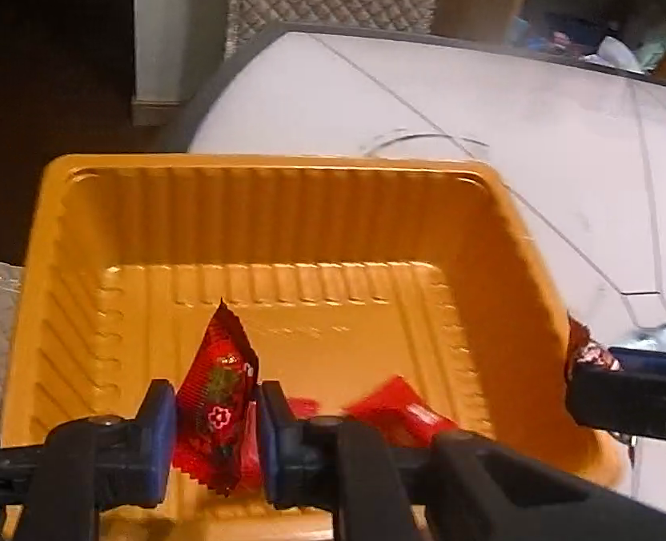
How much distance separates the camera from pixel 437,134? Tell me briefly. Roughly 0.505 metres from the viewpoint.
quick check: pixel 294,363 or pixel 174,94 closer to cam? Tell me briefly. It looks like pixel 294,363 is nearer.
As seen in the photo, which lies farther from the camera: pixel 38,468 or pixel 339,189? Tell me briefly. Pixel 339,189, by depth.
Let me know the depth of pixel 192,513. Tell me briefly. Approximately 0.256 metres.
